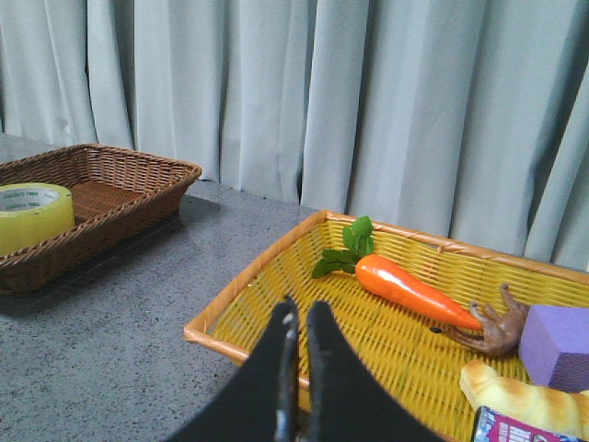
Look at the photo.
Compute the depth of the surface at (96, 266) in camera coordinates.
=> 20.9 in
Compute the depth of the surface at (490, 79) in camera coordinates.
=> 23.9 in
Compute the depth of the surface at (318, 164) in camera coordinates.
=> 28.4 in
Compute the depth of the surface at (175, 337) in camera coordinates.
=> 17.0 in
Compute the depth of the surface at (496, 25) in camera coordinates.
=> 22.9 in
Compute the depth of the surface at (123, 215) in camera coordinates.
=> 20.9 in
